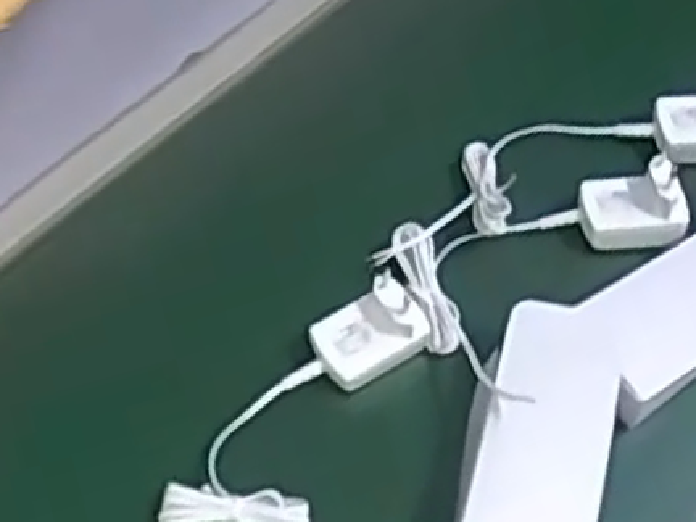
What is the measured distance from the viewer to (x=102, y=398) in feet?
2.014

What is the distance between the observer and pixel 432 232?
688mm

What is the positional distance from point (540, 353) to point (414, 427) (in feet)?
0.272

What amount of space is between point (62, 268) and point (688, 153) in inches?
15.27

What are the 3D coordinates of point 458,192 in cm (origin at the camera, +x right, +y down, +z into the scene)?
(6.7, -4.2, 71.3)

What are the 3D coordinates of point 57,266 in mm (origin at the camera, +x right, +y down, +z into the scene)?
(-154, 3, 627)

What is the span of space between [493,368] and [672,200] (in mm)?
156

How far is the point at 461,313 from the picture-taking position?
66.8cm

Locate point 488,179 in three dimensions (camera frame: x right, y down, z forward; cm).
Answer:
(8.5, -4.9, 70.7)

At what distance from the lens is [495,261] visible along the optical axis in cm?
69.0

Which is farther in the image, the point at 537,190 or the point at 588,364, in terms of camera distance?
the point at 537,190

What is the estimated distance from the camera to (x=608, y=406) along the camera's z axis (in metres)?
0.600

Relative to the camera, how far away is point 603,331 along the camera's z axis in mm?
623

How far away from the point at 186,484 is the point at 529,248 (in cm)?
24.5

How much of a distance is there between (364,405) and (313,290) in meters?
0.069

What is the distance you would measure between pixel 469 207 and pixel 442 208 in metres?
0.016

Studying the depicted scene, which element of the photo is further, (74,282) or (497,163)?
(497,163)

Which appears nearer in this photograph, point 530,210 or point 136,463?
point 136,463

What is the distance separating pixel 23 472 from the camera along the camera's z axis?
59.4cm

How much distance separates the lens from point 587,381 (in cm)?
60.8

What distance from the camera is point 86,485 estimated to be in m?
0.600
